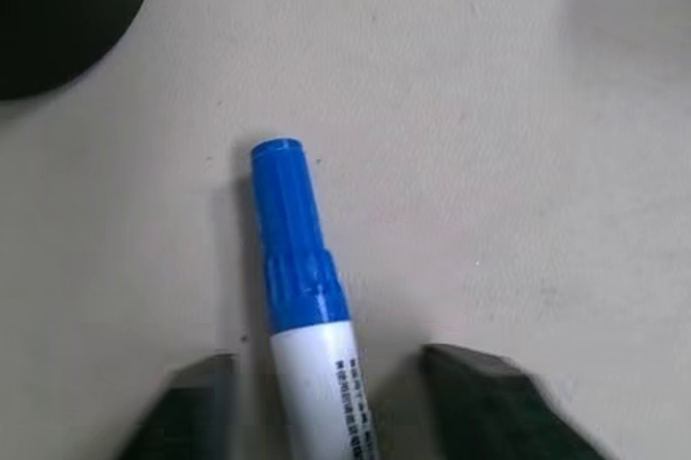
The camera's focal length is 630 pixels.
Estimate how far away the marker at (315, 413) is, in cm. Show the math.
Real size ~ 1.3 cm
Edge pixels: (287, 419), (367, 403)
Size in the image = sqrt((367 - 287)**2 + (419 - 403)**2) = 82 px
Distance from the camera = focal length * real size / size in the image = 630 * 1.3 / 82 = 10.0 cm
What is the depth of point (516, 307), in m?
0.114
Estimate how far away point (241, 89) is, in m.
0.123
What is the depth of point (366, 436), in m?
0.102
